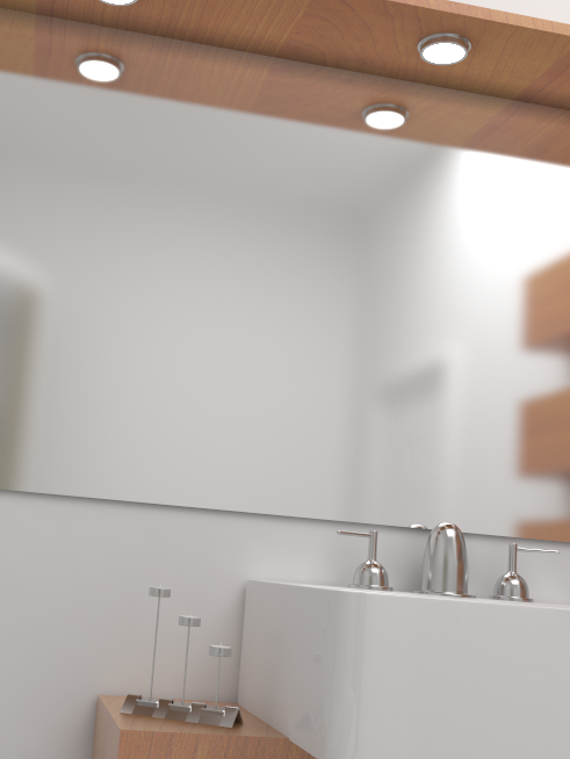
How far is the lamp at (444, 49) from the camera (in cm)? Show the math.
Edge pixels: (417, 47), (470, 47)
True size ≈ 9.8 cm
Size in pixels = 470 − 417 = 53 px
Focal length ≈ 1030 px
Distance from the camera = focal length × true size / size in pixels = 1030 × 9.8 / 53 = 190.5 cm
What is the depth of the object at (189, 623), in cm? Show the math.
Edge pixels: (167, 588), (167, 719)
True size ≈ 20.2 cm
Size in pixels = 719 − 588 = 131 px
Distance from the camera = focal length × true size / size in pixels = 1030 × 20.2 / 131 = 158.8 cm
